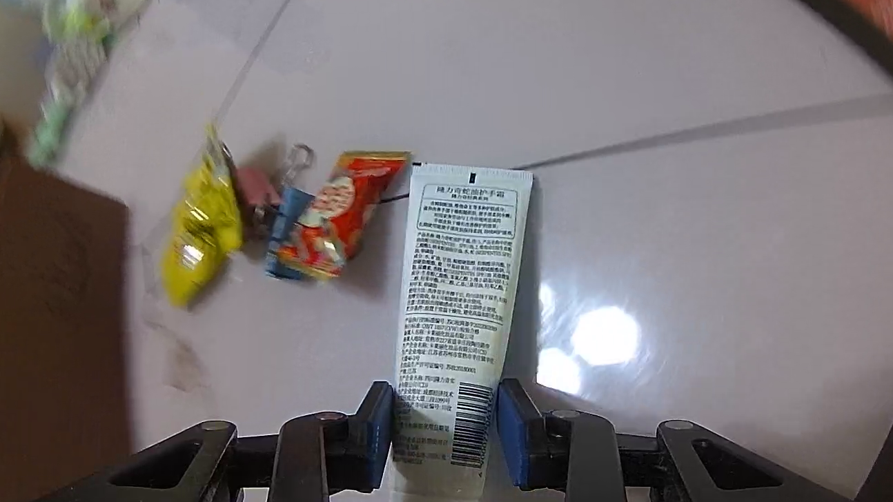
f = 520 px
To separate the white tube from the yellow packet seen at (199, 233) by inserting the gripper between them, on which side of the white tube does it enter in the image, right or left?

Left

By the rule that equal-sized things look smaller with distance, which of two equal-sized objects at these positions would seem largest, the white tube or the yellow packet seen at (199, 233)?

The white tube

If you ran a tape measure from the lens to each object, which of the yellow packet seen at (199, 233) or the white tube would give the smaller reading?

The white tube

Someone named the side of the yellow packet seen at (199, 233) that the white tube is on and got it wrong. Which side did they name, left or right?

Left

